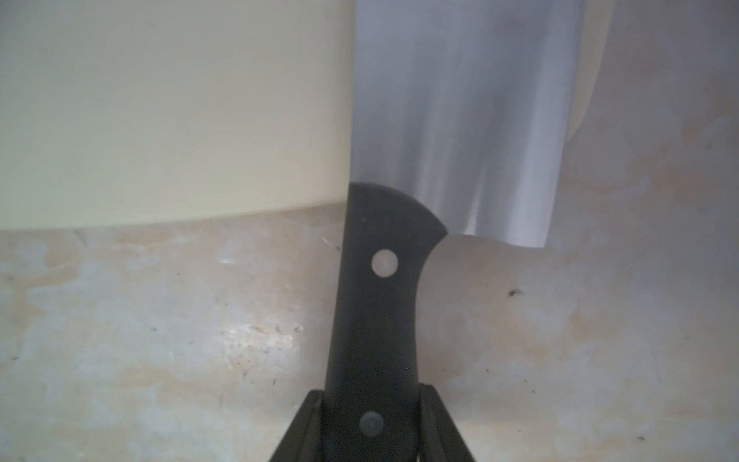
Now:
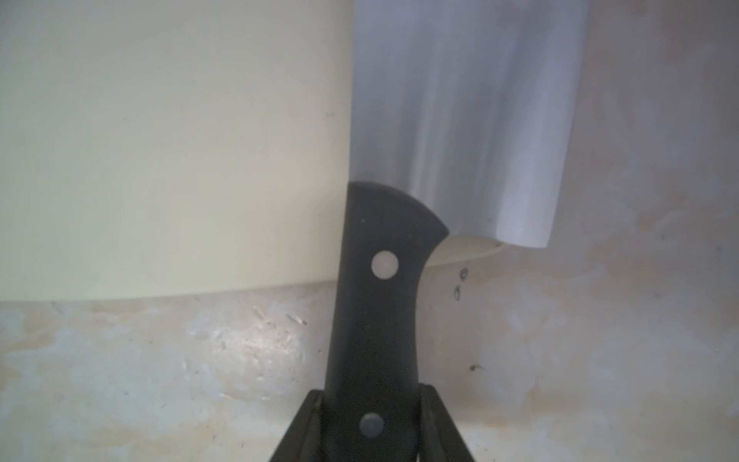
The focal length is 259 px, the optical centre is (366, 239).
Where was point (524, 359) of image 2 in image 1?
[562, 281]
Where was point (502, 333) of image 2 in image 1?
[540, 254]
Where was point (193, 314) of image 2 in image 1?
[223, 242]
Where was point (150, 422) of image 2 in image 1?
[179, 360]
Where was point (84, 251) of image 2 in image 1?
[108, 176]
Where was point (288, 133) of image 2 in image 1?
[321, 40]
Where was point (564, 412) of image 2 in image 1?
[602, 337]
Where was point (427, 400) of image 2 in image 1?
on the gripper
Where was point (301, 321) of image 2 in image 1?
[335, 246]
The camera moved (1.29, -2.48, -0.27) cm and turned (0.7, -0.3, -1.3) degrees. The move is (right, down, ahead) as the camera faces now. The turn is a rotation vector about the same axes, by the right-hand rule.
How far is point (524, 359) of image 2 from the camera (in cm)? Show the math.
Same point in image 1: (562, 281)
Lens distortion: small, but non-square pixels can throw off triangulation
Depth ≈ 9.8 cm
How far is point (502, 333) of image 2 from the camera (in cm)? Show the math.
Same point in image 1: (540, 254)
Lens distortion: small
With the camera's turn undone = (540, 254) rotated by (-0.7, 0.3, 1.3) degrees = (542, 261)
Disparity in y = 261 − 333 = -72 px
Pixels from centre = 261 − 239 = 22 px
Depth = (focal length × move down − pixels from centre × move ahead) ÷ disparity = (259 × (-2.48) − 22 × (-0.27)) ÷ (-72) = (-642.32 − (-5.94)) ÷ (-72) = -636.38 ÷ (-72) = 8.8 cm
